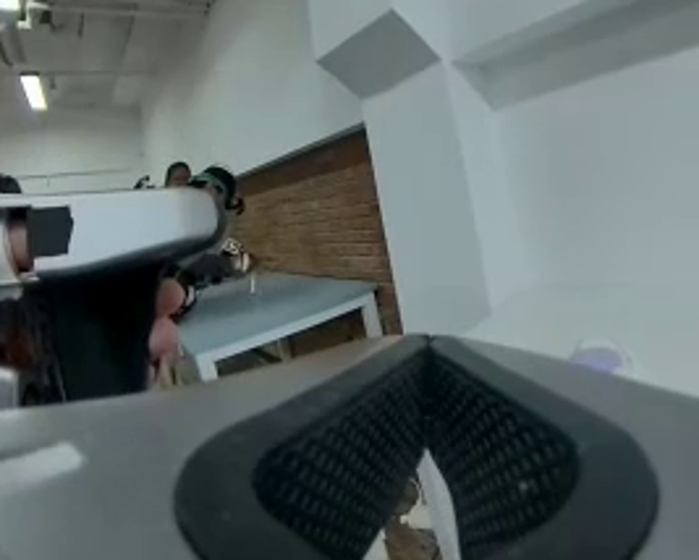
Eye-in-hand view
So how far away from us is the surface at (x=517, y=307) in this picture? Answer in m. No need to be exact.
1.04
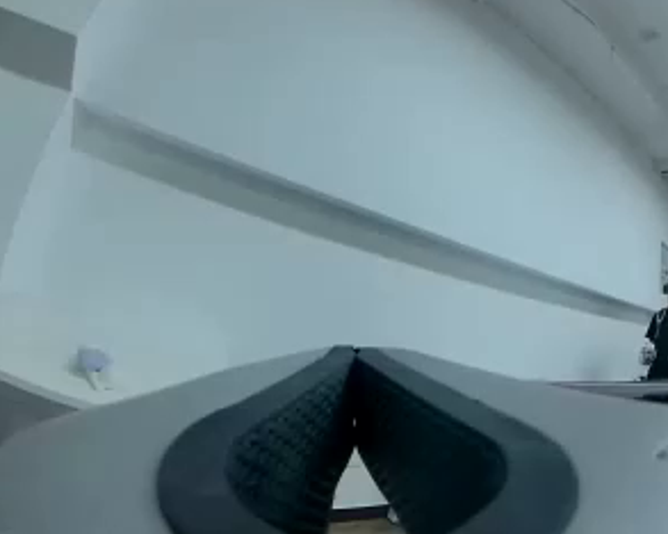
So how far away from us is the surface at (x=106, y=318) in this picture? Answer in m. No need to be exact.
1.14
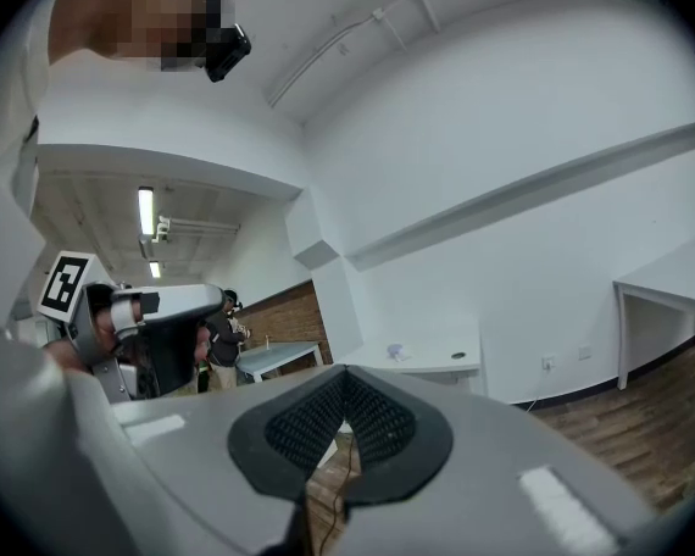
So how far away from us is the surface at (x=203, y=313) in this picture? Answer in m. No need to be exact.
0.14
